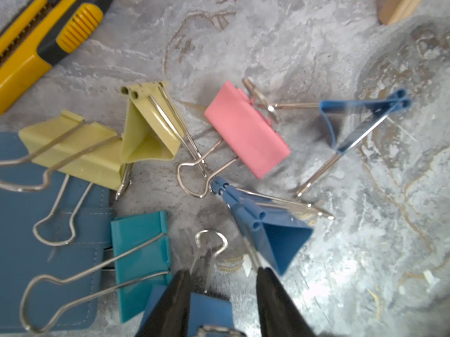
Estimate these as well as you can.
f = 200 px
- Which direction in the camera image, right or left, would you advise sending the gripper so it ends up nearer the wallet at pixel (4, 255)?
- Left
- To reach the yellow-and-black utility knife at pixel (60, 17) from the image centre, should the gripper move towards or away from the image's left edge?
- Towards
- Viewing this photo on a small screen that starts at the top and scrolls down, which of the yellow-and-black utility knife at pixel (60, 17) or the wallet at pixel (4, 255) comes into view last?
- The wallet
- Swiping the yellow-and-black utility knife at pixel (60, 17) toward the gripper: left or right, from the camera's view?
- Right
